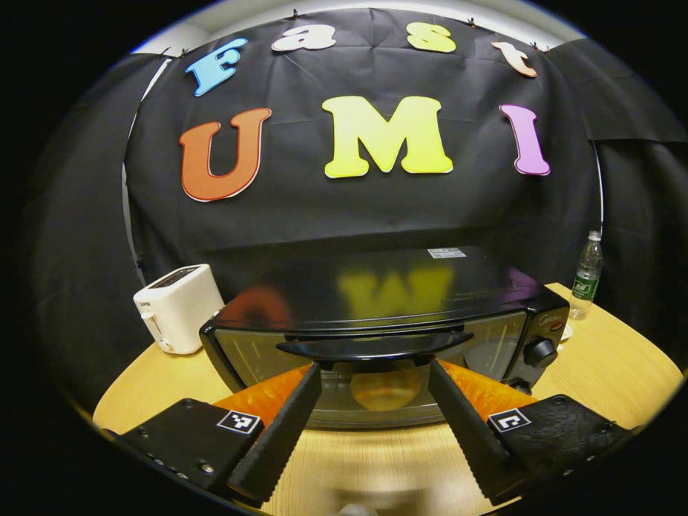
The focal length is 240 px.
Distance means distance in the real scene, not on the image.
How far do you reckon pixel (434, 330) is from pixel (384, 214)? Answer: 43.6 centimeters or so.
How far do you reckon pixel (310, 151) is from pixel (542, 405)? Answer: 61.9 centimeters or so.
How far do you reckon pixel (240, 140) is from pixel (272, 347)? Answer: 61.2 centimeters or so.
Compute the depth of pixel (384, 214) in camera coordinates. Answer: That's 53.9 centimeters.
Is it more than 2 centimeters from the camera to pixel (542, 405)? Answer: yes
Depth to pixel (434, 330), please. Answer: I'd estimate 13.9 centimeters.
